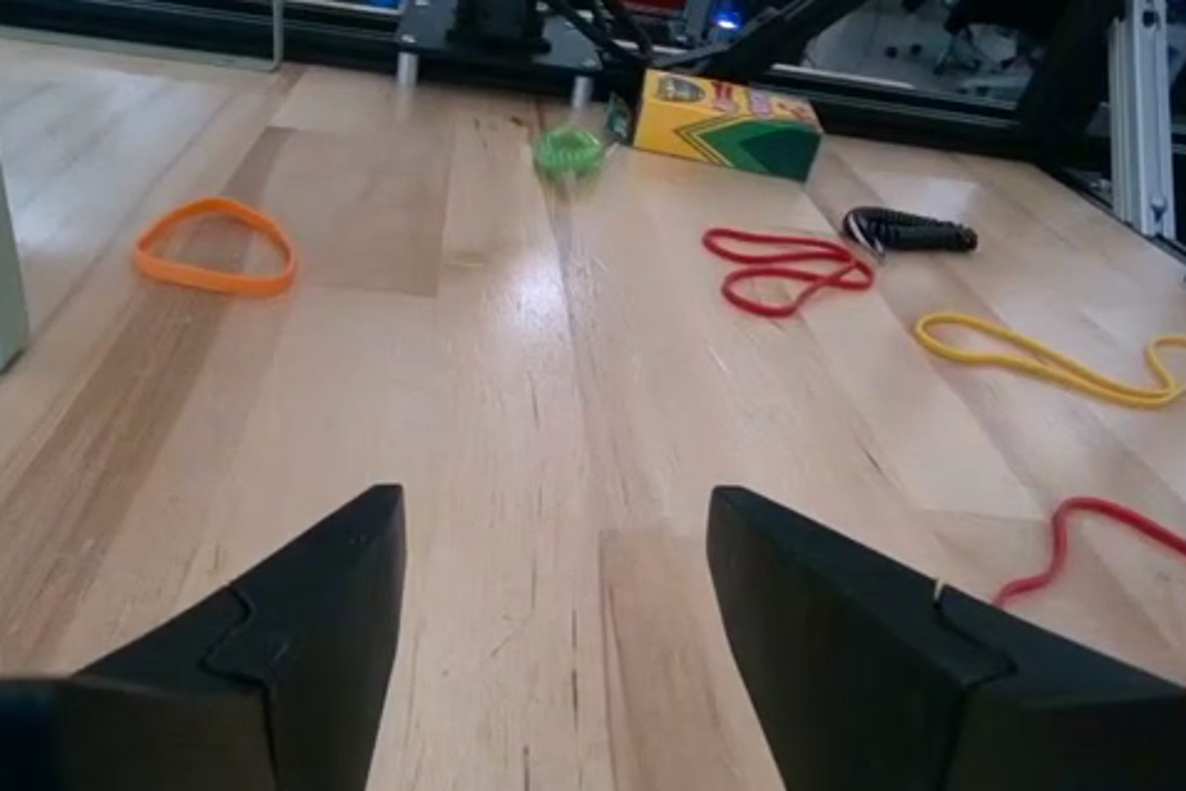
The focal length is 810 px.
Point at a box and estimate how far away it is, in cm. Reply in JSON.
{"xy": [722, 123], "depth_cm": 42.7}
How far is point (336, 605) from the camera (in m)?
0.075
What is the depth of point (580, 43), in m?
0.504
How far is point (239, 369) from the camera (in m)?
0.234
